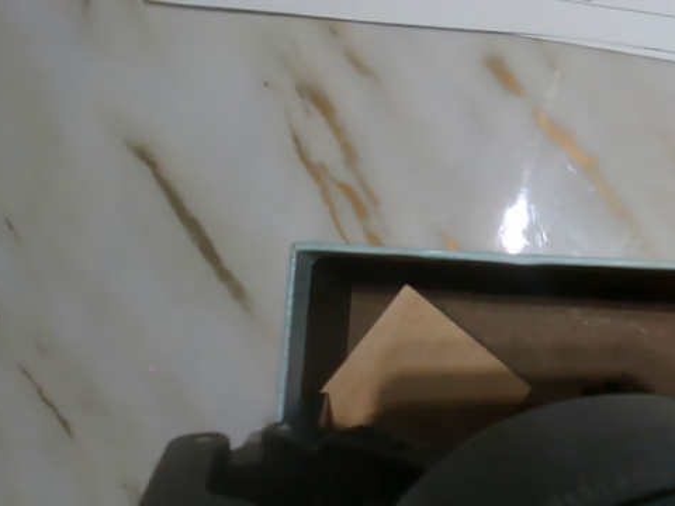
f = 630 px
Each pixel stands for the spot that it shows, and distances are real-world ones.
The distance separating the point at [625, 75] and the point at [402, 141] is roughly 8.7 cm.
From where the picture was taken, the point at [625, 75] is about 23.8 cm away.
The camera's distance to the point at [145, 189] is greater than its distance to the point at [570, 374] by 4.6 cm.
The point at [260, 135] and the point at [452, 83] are 8.1 cm apart.
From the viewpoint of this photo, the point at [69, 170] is 28.3 cm away.
